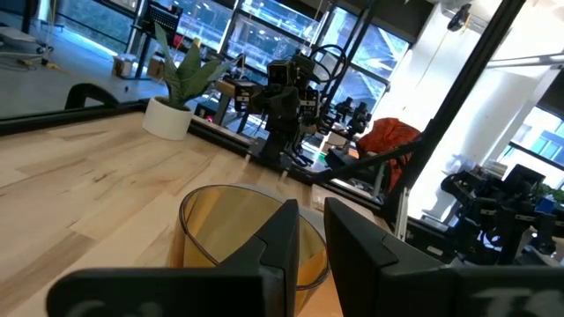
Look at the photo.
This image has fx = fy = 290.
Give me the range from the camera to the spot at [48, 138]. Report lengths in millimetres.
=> It's 447 millimetres away.
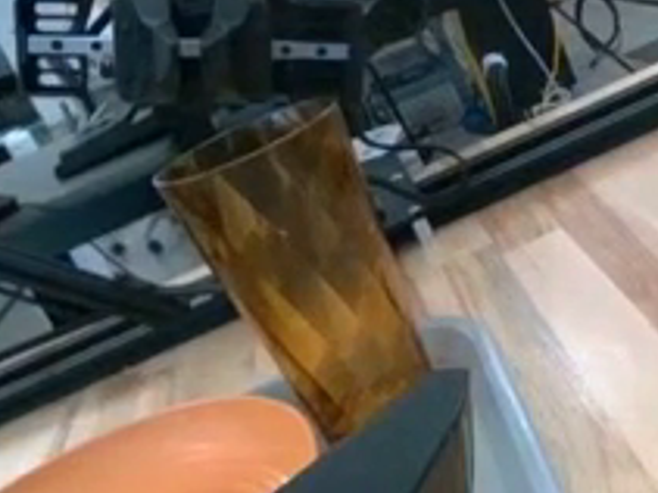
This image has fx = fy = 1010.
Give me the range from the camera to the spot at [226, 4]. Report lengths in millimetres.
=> It's 580 millimetres away.
